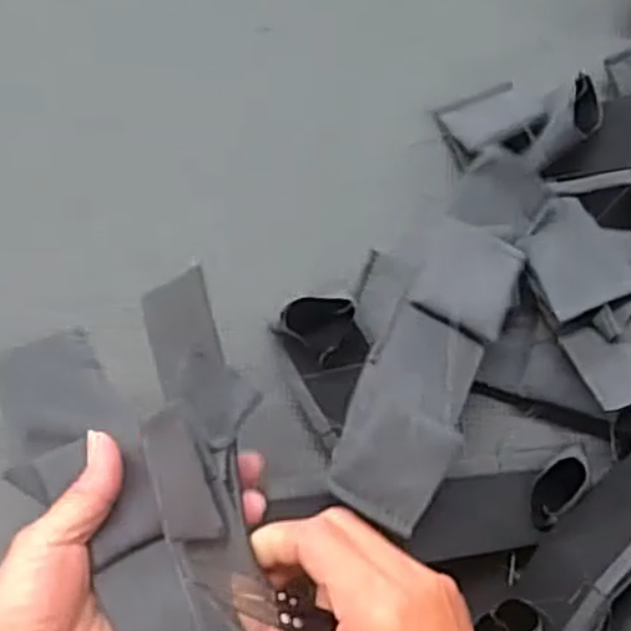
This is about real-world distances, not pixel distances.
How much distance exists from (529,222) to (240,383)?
0.188 metres

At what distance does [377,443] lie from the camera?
1.183ft

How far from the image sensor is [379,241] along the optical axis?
456mm

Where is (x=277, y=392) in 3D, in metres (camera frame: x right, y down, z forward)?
(-0.019, 0.040, 0.443)

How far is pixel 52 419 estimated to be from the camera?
15.00 inches

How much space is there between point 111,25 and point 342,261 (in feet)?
0.696

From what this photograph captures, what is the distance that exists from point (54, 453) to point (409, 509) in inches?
5.92

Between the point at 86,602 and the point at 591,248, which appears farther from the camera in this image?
the point at 591,248

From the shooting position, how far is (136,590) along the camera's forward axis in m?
0.354

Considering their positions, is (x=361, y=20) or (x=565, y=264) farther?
(x=361, y=20)

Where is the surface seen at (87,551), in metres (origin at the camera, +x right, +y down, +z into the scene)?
(-0.092, 0.097, 0.356)

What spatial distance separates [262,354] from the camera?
446 mm

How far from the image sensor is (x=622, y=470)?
0.396 m

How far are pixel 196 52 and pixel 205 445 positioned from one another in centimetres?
30.8

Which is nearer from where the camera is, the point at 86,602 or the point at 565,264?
the point at 86,602

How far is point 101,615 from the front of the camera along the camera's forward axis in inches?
14.06

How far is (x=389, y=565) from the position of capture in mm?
295

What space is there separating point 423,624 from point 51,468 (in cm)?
17.4

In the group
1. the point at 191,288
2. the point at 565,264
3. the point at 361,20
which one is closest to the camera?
the point at 191,288

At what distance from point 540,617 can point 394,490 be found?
0.303 feet

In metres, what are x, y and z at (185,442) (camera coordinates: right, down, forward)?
(-0.048, 0.048, 0.326)

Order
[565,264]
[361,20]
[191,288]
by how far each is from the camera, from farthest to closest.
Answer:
[361,20] > [565,264] > [191,288]

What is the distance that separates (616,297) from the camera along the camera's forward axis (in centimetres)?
40.3
